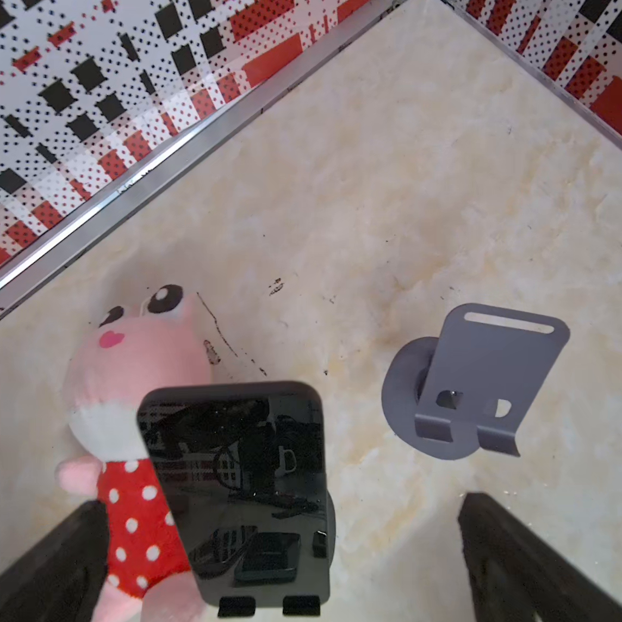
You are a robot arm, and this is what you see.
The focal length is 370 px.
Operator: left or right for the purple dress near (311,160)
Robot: I can't find the purple dress in this picture.
Operator: Where does the black glossy-screened smartphone near (243,496) sit laterally compared with the fingertips?
Robot: It comes to 17 millimeters left.
Operator: How far are the pincers' tips from the empty grey sheet-metal stand?
Robot: The empty grey sheet-metal stand is 156 millimeters away.
